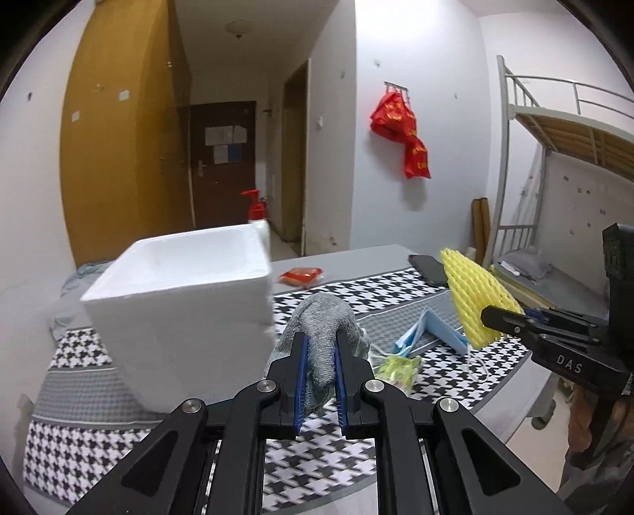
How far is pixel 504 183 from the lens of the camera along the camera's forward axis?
1028 mm

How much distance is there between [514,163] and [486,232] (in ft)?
2.562

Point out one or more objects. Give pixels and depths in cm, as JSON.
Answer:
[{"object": "white styrofoam box", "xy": [186, 293], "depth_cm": 16.5}, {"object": "grey knitted sock", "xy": [323, 329], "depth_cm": 11.4}]

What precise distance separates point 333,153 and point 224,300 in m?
1.659

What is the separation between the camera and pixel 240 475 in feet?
0.133

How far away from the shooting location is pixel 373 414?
0.067m

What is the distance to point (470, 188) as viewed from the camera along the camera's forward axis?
1.828 meters

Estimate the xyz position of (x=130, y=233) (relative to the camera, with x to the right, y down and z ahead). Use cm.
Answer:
(-109.4, -24.8, 108.8)

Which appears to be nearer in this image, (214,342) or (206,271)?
(214,342)

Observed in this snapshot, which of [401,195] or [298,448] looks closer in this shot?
[298,448]

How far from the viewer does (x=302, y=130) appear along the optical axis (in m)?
2.149

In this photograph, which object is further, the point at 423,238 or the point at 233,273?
the point at 423,238

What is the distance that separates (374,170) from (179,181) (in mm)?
2198

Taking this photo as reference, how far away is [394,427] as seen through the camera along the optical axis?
5.7cm

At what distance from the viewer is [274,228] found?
3.443 meters

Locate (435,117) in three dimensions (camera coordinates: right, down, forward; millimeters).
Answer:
(874, -1188, 1399)

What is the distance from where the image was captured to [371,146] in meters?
1.338

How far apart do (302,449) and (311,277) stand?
33.9cm
